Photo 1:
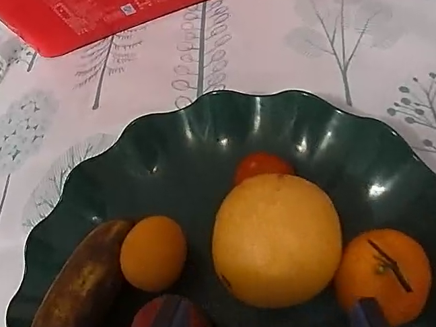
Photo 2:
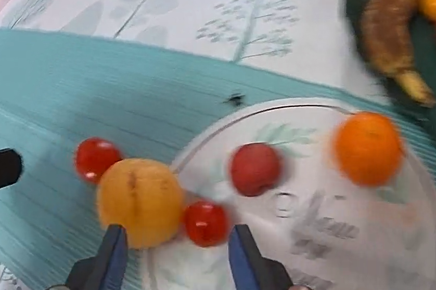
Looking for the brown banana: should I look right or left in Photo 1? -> left
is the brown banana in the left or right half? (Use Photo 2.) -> right
